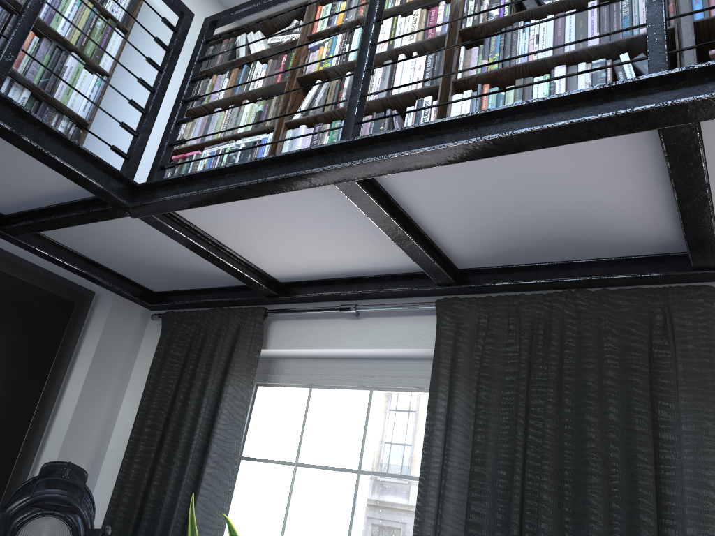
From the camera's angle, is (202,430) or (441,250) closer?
(441,250)

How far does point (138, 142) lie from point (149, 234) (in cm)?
48

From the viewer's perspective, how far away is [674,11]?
220 centimetres

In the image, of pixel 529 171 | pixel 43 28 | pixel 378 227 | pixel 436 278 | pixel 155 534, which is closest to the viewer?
pixel 529 171

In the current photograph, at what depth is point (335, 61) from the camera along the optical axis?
3.15 meters

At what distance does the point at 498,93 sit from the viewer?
2.47 m

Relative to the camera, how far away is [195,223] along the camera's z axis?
2.45 metres

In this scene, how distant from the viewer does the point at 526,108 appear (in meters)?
1.51

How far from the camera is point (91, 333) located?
317 centimetres

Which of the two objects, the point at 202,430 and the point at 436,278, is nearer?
the point at 436,278

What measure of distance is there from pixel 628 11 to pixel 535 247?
1.00 meters

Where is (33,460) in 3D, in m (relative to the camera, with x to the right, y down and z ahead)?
(-1.52, 1.01, 2.89)

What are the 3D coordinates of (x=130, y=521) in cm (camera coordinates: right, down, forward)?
(-99, 121, 269)

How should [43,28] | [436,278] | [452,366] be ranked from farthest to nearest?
[43,28]
[436,278]
[452,366]

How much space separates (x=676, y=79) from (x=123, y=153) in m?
1.78

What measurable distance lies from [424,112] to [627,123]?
1333 millimetres

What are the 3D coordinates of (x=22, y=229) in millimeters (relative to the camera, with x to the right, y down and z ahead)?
(-1427, -56, 2636)

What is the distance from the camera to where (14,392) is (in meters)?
2.85

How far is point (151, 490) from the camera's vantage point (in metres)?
2.65

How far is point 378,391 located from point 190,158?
1698mm

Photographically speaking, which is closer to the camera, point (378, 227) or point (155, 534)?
point (378, 227)

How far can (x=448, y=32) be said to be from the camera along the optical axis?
276 cm

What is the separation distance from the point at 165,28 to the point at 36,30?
1.04 m
